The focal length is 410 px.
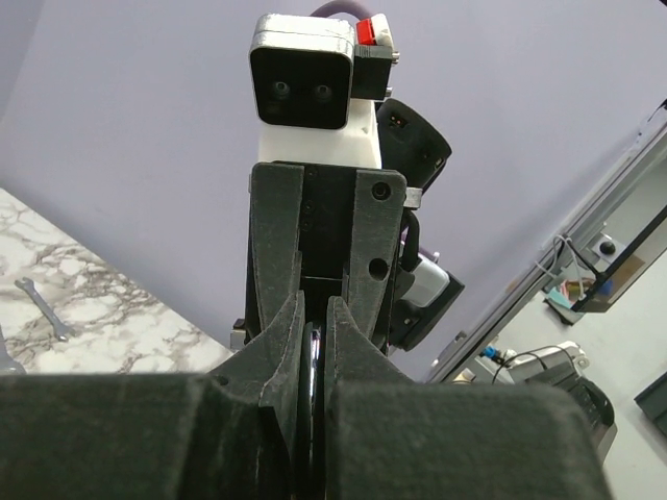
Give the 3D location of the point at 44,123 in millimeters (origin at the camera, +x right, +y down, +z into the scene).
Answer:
(-595, -268, 822)

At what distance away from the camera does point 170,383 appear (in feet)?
0.117

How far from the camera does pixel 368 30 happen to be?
0.167 metres

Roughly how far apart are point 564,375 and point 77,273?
0.929m

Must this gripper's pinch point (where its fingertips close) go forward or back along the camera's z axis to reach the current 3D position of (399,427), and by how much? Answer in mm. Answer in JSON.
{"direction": "back", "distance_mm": 115}

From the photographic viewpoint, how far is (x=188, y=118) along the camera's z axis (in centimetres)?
77.3

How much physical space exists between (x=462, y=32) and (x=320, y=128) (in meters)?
0.598

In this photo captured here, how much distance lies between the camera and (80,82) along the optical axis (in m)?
0.784

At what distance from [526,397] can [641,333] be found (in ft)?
10.589

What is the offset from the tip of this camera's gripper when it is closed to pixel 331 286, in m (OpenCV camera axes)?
(0.004, -0.005, 0.032)

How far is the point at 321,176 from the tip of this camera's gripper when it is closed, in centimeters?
5.8

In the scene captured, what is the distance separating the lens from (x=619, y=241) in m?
0.674

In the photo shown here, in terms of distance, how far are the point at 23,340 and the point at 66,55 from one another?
539 millimetres

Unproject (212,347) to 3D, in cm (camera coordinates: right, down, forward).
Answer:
(-25.2, 18.7, 82.6)

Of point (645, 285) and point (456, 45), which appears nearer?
point (456, 45)

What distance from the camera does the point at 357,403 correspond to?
0.039 metres

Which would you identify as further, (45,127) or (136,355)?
(45,127)

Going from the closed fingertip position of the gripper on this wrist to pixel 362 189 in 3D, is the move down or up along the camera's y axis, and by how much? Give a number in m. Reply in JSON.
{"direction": "up", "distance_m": 0.045}

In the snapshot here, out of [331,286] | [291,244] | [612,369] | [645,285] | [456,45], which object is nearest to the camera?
[291,244]

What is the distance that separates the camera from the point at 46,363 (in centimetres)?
59.1

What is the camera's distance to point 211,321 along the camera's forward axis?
2.926 ft

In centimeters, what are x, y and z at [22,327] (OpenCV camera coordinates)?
(-47.5, 11.0, 61.1)

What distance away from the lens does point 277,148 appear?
0.610 feet

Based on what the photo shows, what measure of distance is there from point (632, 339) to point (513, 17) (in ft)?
8.946

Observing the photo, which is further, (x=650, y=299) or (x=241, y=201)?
(x=650, y=299)

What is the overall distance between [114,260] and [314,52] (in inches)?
33.69

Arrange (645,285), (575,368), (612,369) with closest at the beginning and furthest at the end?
(575,368), (612,369), (645,285)
